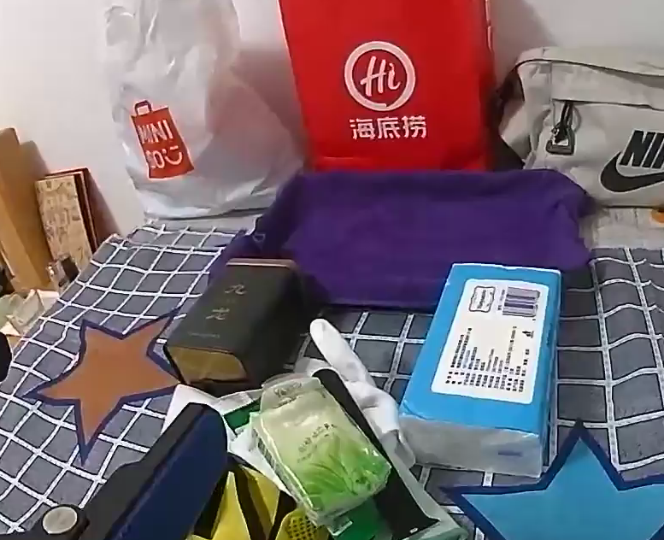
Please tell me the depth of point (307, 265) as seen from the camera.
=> 22.0in
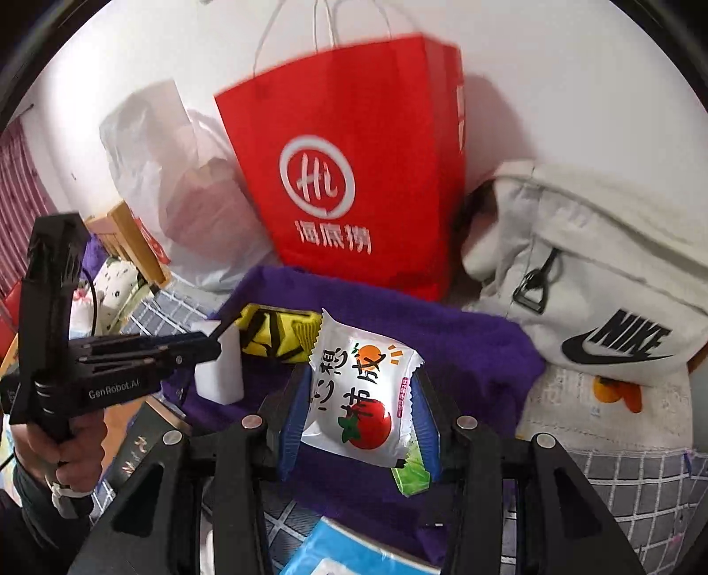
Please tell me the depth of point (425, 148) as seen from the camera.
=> 6.8in
